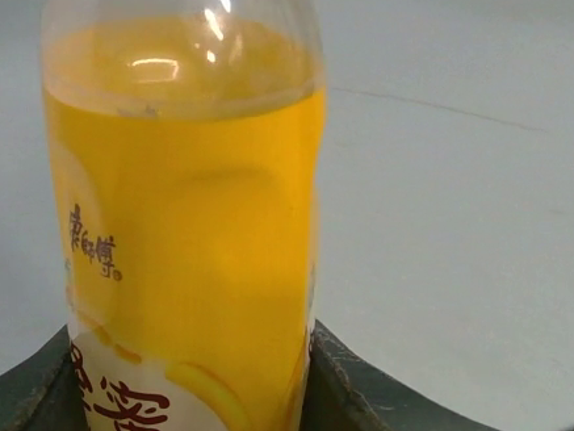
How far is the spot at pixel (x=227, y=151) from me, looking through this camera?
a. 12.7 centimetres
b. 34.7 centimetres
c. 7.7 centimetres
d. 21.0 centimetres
c. 7.7 centimetres
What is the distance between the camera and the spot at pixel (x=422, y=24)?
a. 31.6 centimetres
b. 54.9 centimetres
a. 31.6 centimetres
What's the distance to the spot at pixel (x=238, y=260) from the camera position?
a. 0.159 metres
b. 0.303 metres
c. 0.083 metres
c. 0.083 metres
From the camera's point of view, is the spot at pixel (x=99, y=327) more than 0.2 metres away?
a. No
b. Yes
a. No
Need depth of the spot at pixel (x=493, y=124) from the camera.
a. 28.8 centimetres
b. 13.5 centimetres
a. 28.8 centimetres
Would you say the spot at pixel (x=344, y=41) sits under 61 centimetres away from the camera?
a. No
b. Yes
b. Yes
